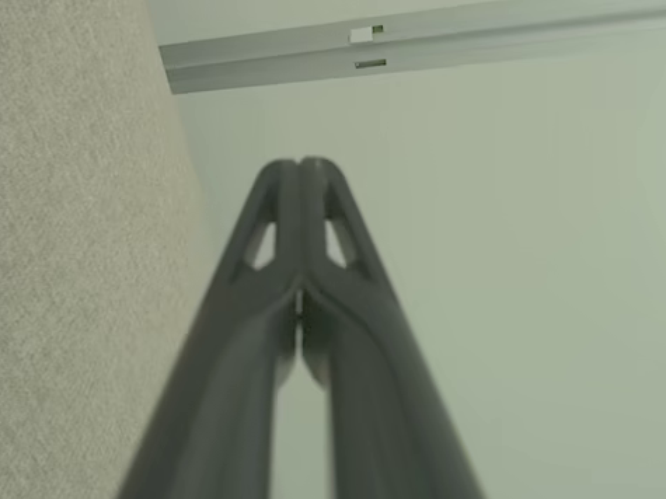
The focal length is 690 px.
Which one's nearer, the surface at (42,318) or the surface at (433,164)?
Options: the surface at (433,164) | the surface at (42,318)
the surface at (42,318)
The surface at (70,318) and the surface at (525,209): how much farther off is the second one?
Options: 59.2 cm | 116.9 cm | 83.2 cm | 42.2 cm
59.2 cm
depth from camera for the surface at (488,140)
Options: 115.0 cm | 81.5 cm
81.5 cm
Can you tell if the surface at (368,76) is more than 200 cm away from the camera?
Options: No | Yes
No
